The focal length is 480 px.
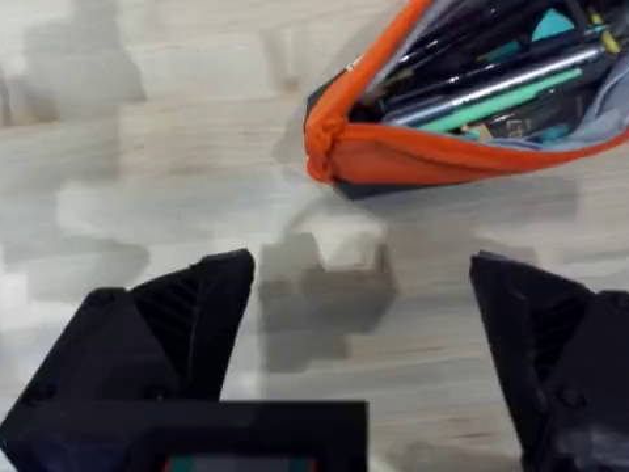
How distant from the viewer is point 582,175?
1.004ft

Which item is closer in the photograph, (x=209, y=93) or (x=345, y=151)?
(x=345, y=151)

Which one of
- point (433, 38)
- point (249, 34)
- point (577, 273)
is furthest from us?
point (249, 34)

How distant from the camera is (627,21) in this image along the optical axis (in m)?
0.281

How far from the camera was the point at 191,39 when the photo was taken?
0.335 meters

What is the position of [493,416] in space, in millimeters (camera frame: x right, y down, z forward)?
(121, 122, 317)

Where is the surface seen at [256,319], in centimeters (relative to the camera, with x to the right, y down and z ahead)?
(-3.9, 5.7, 33.4)

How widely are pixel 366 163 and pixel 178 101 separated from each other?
0.487ft

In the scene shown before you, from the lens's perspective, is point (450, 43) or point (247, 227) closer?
point (450, 43)

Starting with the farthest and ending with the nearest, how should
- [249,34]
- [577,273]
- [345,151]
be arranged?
[249,34]
[577,273]
[345,151]

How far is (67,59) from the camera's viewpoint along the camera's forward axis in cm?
34.5

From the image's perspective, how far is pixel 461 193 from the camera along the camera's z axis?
12.45 inches

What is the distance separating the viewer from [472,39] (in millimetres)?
283

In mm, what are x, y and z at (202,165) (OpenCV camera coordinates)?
(-76, -48, 336)

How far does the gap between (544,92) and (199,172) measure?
9.00 inches

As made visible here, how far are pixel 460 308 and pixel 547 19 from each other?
0.192 meters

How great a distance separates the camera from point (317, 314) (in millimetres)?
329

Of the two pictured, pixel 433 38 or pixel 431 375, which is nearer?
pixel 433 38

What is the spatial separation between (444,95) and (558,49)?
77 millimetres

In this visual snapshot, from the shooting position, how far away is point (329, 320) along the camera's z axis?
0.328 metres

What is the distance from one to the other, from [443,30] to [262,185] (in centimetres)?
15.2

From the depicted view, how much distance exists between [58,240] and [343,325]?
20.6 centimetres

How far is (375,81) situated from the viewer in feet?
0.771
